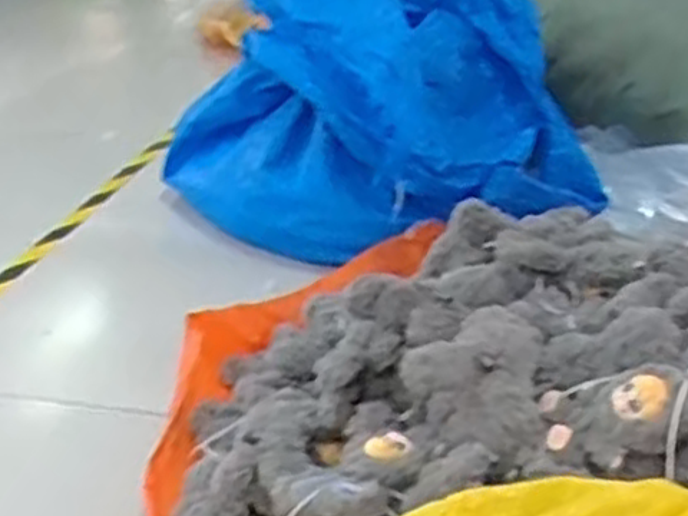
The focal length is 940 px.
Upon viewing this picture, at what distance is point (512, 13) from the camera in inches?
65.71

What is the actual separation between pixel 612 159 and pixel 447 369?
1.102 m

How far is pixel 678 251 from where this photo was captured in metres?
1.077

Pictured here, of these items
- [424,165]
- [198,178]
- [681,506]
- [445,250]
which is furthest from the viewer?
[198,178]

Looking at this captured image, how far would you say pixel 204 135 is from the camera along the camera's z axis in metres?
1.905

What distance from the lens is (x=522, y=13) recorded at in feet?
5.399

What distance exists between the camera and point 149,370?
5.349 feet

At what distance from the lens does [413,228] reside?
5.513 ft

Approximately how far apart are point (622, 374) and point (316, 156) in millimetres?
898

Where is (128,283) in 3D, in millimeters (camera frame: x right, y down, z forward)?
(-405, 47, 1776)

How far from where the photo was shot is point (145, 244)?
1860 millimetres

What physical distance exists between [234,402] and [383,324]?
0.274 meters

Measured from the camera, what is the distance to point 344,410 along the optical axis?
1.079 metres

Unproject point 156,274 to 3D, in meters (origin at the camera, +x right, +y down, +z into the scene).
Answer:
(-0.358, 0.031, 1.805)

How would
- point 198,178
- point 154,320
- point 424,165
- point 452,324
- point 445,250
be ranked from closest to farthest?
point 452,324
point 445,250
point 424,165
point 154,320
point 198,178

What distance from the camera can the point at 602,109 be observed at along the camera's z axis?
2.093m

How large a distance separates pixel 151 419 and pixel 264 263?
54.2 centimetres

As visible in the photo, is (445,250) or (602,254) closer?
(602,254)

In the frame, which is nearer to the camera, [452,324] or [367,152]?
[452,324]

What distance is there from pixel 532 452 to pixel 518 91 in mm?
1047

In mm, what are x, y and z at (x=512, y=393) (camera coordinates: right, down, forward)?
(165, 133, 920)

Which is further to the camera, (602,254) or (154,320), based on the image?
(154,320)

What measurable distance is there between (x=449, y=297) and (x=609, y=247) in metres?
0.207
